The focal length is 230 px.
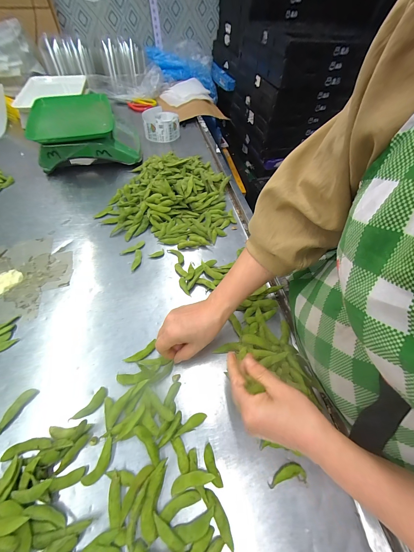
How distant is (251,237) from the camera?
33.5 cm

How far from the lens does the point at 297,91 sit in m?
0.806

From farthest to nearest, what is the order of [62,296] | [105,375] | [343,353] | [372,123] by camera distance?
[62,296] > [105,375] > [343,353] > [372,123]

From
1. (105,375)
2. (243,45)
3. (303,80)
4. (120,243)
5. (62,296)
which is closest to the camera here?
(105,375)

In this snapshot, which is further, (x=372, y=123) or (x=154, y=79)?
(x=154, y=79)

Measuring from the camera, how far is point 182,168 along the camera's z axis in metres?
0.624

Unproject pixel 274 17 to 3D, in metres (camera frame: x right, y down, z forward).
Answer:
(0.260, -1.001, 0.893)

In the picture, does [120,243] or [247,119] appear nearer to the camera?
[120,243]

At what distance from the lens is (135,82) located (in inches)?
38.75

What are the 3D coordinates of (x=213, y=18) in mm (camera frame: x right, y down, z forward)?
(29, -1217, 1090)

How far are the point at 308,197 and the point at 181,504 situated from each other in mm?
408

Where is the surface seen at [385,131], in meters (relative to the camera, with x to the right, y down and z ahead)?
(0.135, -0.109, 0.174)

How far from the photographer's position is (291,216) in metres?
0.313

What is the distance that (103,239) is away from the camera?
0.547 meters

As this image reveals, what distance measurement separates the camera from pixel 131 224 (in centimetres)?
55.8

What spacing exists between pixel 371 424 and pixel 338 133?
0.299m

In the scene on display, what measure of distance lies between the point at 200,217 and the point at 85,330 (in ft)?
1.191

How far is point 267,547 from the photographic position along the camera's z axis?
26.5 cm

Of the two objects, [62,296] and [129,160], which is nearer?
[62,296]

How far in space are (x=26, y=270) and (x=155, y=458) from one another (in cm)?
43.8

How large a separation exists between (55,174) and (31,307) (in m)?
0.461

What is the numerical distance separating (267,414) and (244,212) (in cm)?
46.1

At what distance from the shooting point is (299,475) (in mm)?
302
